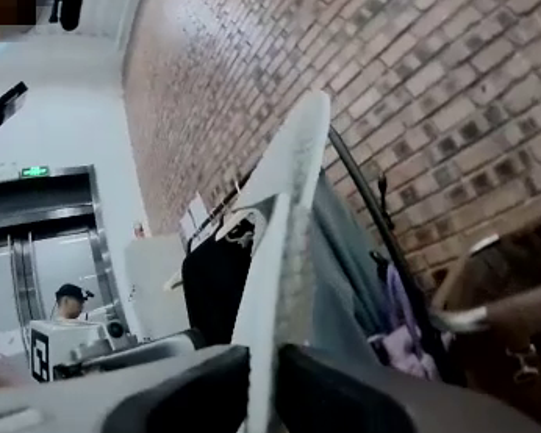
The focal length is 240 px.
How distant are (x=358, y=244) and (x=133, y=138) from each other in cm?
319.9

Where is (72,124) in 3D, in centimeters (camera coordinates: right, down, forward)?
(-259.6, -126.1, 248.6)

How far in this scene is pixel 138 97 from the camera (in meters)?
2.456

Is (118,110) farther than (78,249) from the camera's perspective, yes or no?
Yes

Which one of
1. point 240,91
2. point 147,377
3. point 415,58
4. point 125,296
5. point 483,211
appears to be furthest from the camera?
point 125,296

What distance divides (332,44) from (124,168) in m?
2.846

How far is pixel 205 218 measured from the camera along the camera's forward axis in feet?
4.965

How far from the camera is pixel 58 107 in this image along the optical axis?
2446 mm

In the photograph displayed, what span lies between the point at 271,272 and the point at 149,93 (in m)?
2.726

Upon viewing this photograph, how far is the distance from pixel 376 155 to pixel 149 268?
164.6 cm

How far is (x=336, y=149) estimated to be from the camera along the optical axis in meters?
0.525

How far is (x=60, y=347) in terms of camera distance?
0.145m

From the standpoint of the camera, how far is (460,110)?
1.574 feet

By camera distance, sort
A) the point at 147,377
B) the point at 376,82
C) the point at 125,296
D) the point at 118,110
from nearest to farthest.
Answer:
the point at 147,377 → the point at 376,82 → the point at 125,296 → the point at 118,110

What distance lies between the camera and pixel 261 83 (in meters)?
0.977

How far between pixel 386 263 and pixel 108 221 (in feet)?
9.156

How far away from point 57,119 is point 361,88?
3.647 m

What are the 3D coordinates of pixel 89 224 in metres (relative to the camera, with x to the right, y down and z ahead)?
(-2.084, 0.065, 2.333)

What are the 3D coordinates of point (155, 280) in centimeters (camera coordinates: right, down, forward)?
(-85.3, 47.0, 160.7)

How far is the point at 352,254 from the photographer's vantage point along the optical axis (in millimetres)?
465

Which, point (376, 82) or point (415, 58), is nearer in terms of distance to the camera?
point (415, 58)

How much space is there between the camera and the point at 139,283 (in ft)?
5.073

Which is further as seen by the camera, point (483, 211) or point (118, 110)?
point (118, 110)
